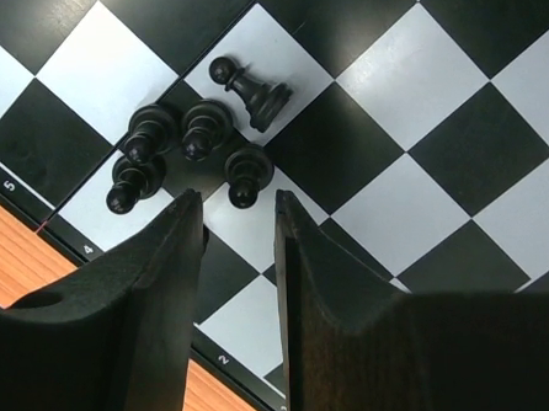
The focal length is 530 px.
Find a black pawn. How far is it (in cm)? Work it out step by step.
Position in the image: (265, 99)
Edge pixels: (211, 63), (277, 112)
Size in the image = sqrt((277 - 211)^2 + (112 - 63)^2) = 82 px
Real size: about 2.4 cm
Depth = focal length * real size / size in the image = 530 * 2.4 / 82 = 15.5 cm
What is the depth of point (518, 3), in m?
0.145
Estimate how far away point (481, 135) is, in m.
0.158
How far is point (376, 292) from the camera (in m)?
0.078
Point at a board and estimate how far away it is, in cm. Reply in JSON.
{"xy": [507, 10], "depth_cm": 14.6}
